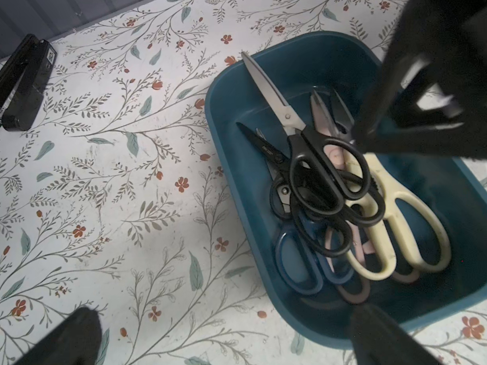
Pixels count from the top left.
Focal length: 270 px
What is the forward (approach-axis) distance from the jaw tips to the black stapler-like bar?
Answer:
approximately 33.1cm
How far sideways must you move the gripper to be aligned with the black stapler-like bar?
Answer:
29.3cm to the left
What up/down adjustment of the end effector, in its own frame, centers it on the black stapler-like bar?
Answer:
1.0cm up
